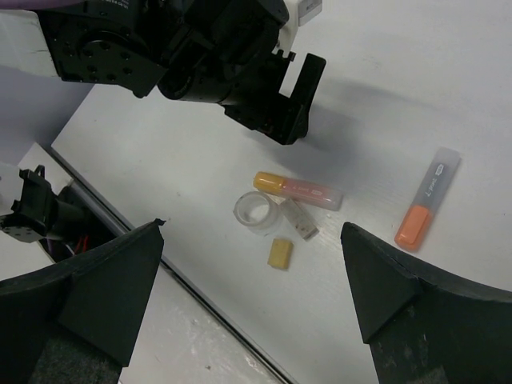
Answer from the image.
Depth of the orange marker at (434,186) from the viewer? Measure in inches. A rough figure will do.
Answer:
About 13 in from the camera.
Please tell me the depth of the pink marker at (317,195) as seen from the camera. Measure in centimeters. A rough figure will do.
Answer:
The pink marker at (317,195) sits about 38 cm away.
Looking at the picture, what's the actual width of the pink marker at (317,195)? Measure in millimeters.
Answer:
That'd be about 24 mm.
